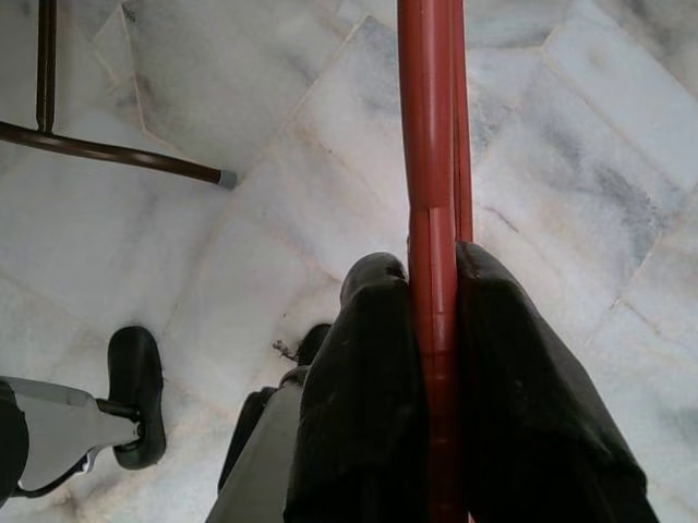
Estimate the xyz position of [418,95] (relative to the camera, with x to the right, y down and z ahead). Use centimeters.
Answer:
(1.1, -2.7, 7.3)

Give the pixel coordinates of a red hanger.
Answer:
(430, 132)

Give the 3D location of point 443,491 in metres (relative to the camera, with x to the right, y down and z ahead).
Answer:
(0.014, 0.036, 0.068)

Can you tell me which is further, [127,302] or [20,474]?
[127,302]

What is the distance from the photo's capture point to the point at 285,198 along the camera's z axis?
0.641m

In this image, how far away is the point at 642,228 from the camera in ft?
2.140

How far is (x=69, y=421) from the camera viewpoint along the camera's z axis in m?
0.412

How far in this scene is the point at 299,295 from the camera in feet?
2.070

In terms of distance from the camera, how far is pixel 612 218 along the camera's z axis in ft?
2.139

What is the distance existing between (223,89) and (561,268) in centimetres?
56.3

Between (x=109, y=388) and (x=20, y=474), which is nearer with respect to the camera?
(x=20, y=474)

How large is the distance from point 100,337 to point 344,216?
0.388m

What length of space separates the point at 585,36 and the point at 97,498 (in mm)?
977

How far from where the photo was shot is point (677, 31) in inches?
26.54

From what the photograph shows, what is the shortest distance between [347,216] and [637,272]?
0.433 metres

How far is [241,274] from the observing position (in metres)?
0.633

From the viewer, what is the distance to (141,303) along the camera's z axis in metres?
0.629
